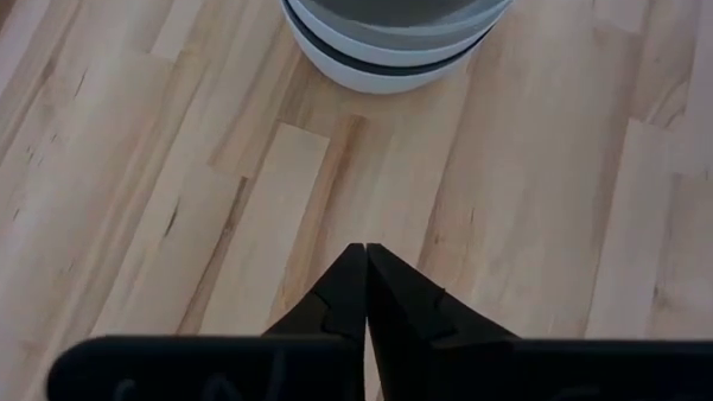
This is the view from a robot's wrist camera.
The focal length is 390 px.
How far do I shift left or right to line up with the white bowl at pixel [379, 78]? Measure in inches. right: 0.7 inches
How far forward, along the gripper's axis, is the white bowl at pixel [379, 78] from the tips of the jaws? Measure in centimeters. 17.0 centimeters
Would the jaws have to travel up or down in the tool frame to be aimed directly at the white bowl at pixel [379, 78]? up
